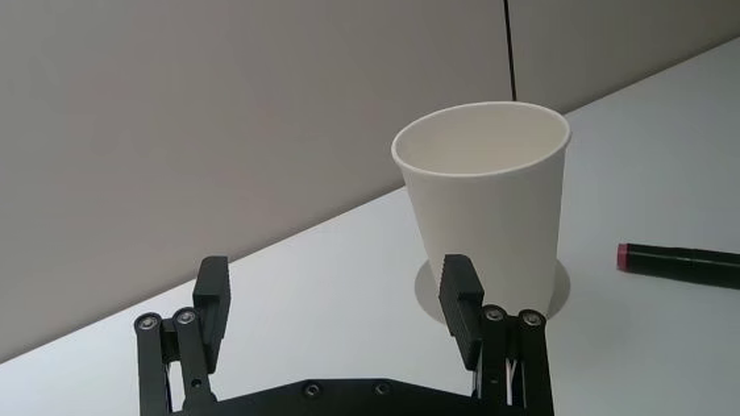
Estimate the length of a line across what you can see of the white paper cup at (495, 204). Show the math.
True size ≈ 7.3 cm
Opposite edges: (410, 197), (560, 211)
Size in the image = √((560 - 410)² + (211 - 197)²) = 151 px
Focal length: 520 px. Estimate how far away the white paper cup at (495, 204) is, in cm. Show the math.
Depth = focal length · true size / size in the image = 520 · 7.3 / 151 = 25.1 cm
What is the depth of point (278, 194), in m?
0.43
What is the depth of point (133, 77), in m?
0.36
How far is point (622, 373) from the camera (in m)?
0.25
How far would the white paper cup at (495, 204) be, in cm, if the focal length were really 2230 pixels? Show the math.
Depth = focal length · true size / size in the image = 2230 · 7.3 / 151 = 107.8 cm
